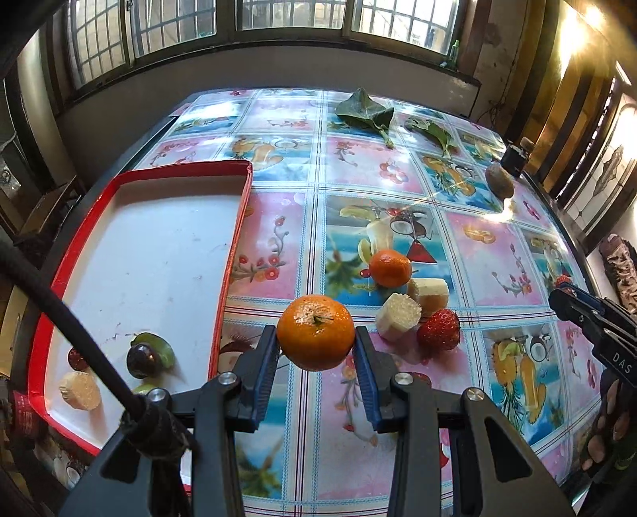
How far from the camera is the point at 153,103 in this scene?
2.954ft

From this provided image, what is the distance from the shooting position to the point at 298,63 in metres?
0.86

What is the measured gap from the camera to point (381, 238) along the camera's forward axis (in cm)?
22.5

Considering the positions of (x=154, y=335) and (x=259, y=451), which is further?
(x=154, y=335)

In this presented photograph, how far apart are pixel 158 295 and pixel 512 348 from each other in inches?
12.54

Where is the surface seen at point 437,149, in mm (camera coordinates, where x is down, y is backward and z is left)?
(-210, -357, -214)

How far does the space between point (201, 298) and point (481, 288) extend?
0.25 meters

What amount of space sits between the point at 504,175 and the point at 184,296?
17.55 inches

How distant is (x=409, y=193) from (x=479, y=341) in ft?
0.61

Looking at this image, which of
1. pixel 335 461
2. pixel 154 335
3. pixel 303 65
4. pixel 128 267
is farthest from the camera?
pixel 303 65

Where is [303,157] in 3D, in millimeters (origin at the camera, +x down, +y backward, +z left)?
(-144, -294, 15)

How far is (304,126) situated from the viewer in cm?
35.3

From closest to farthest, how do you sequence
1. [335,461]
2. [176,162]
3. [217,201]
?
1. [335,461]
2. [217,201]
3. [176,162]

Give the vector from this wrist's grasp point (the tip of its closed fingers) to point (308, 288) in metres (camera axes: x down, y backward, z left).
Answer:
(-0.020, -0.061, 0.005)

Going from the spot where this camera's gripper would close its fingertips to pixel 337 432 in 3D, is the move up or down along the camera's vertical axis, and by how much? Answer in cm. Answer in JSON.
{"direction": "down", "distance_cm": 7.1}

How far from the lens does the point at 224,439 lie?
49 millimetres

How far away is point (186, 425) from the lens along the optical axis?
59 millimetres

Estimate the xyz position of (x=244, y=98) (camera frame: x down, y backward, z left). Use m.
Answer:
(-0.355, -0.406, 0.148)

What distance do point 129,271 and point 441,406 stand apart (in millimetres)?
248

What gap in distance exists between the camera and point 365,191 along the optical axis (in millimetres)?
262

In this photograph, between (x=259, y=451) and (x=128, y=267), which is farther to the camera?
(x=128, y=267)

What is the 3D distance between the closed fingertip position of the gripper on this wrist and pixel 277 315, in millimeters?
54

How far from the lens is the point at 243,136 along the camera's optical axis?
0.33m

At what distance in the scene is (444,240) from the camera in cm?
23.2

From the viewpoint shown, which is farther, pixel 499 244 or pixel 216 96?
pixel 216 96

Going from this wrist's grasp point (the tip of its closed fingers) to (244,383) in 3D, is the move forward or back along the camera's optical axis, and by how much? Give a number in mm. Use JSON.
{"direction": "back", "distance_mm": 57}

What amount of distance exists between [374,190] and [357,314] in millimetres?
153
